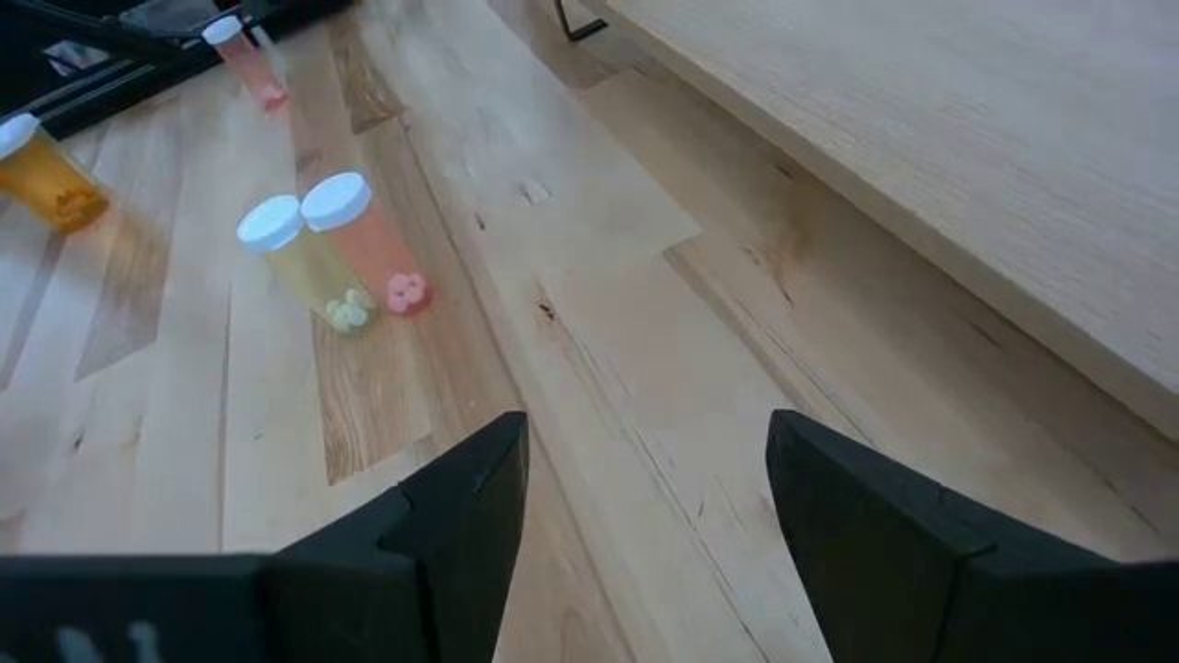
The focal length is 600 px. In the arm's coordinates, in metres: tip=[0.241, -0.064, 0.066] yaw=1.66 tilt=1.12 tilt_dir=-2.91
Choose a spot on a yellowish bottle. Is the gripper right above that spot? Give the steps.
Yellowish bottle: pixel (301, 258)
Spot straight below the gripper: (717, 581)
Gap right in the image ≈ -0.144 m
Gap up in the image ≈ 0.124 m
Image right, in the arm's axes = (cos(yaw), sin(yaw)) = (cos(1.66), sin(1.66)) = (-0.089, 0.996)
Image up, in the arm's axes = (-sin(yaw), cos(yaw)) = (-0.996, -0.089)
Move = gap right × image right + gap up × image up = -0.144 × (-0.089, 0.996) + 0.124 × (-0.996, -0.089) = (-0.111, -0.154) m
Target = tip + move = (0.241, -0.064) + (-0.111, -0.154) = (0.130, -0.218) m
Distance to move = √((-0.111)² + (-0.154)²) = 0.190 m
Lined up (within 0.02 m)? 0.190 ≥ 0.02, so no
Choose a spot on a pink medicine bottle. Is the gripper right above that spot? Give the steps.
Pink medicine bottle: pixel (341, 210)
Spot straight below the gripper: (717, 581)
Gap right in the image ≈ -0.114 m
Gap up in the image ≈ 0.124 m
Image right, in the arm's axes = (cos(yaw), sin(yaw)) = (cos(1.66), sin(1.66)) = (-0.089, 0.996)
Image up, in the arm's axes = (-sin(yaw), cos(yaw)) = (-0.996, -0.089)
Move = gap right × image right + gap up × image up = -0.114 × (-0.089, 0.996) + 0.124 × (-0.996, -0.089) = (-0.113, -0.125) m
Target = tip + move = (0.241, -0.064) + (-0.113, -0.125) = (0.128, -0.189) m
Distance to move = √((-0.113)² + (-0.125)²) = 0.169 m
Lined up (within 0.02 m)? 0.169 ≥ 0.02, so no
